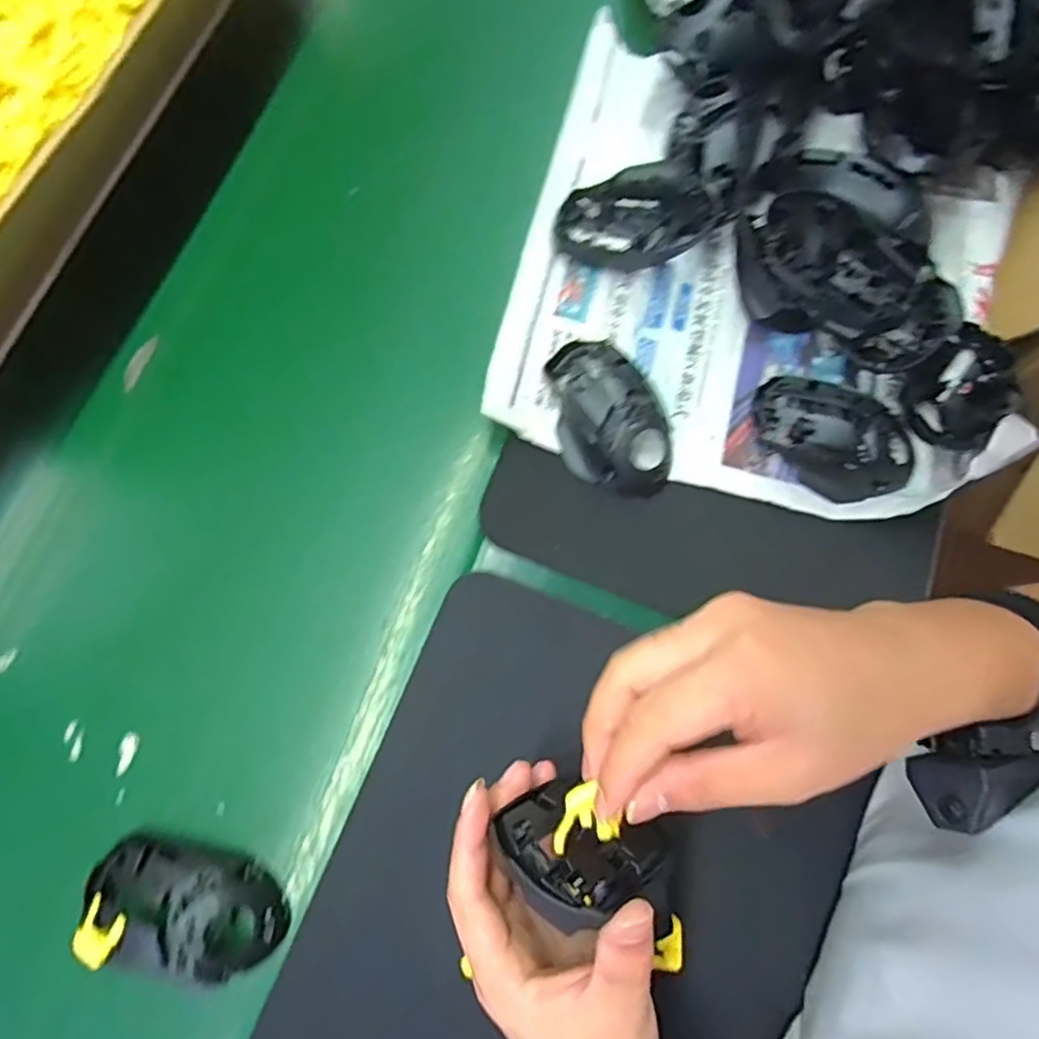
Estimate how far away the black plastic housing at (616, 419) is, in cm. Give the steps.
Opposite edges: (607, 341), (607, 490)
Physical size ≈ 10.2 cm
Size in the image = 490 - 341 = 149 px
Focal length ≈ 620 px
Depth = focal length × physical size / size in the image = 620 × 10.2 / 149 = 42.4 cm
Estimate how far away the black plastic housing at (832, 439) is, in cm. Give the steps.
Opposite edges: (751, 400), (909, 479)
Physical size ≈ 12.0 cm
Size in the image = √((909 - 751)² + (479 - 400)²) = 177 px
Depth = focal length × physical size / size in the image = 620 × 12.0 / 177 = 42.0 cm
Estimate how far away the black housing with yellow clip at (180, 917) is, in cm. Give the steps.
Opposite edges: (78, 920), (290, 920)
Physical size ≈ 12.4 cm
Size in the image = 290 - 78 = 212 px
Depth = focal length × physical size / size in the image = 620 × 12.4 / 212 = 36.3 cm
